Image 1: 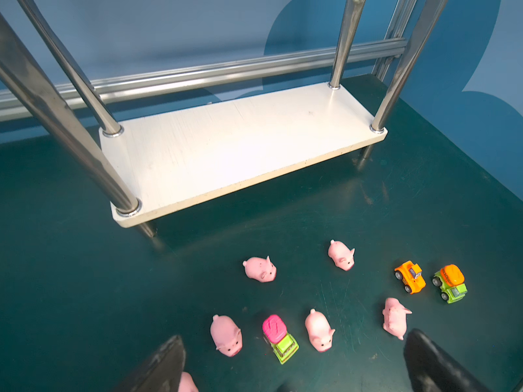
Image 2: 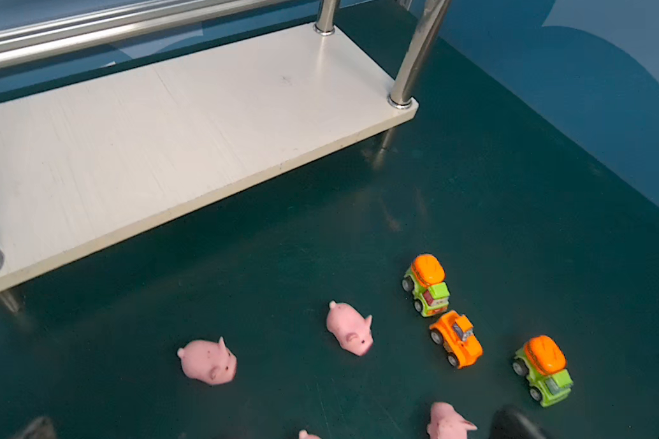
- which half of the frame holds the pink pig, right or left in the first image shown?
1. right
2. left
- 1.
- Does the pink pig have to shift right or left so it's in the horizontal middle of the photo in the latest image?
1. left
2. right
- 2.
